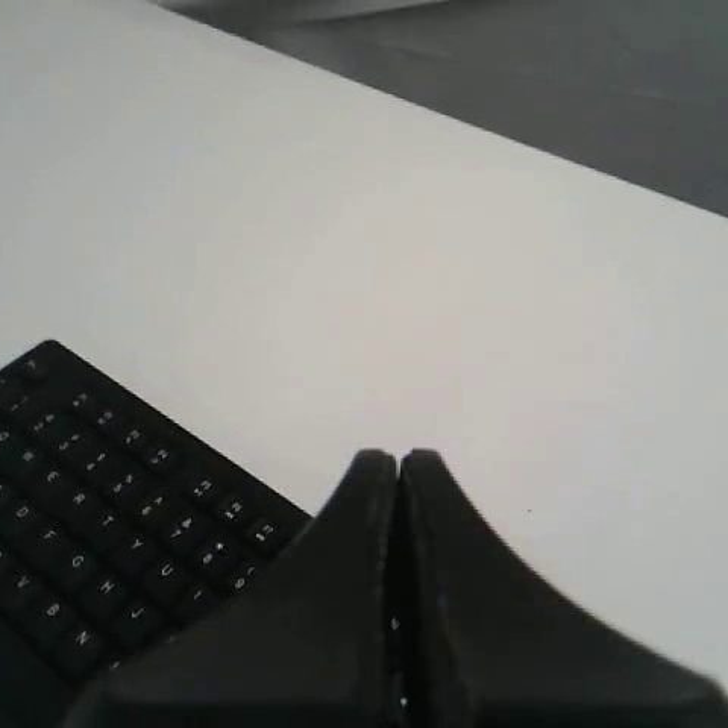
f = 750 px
**Question:** teleop check: sideways distance from claw to the keyboard seen at [38, 502], in inches? Reply in plain English.
**Answer:** I'd say 6.1 inches left.

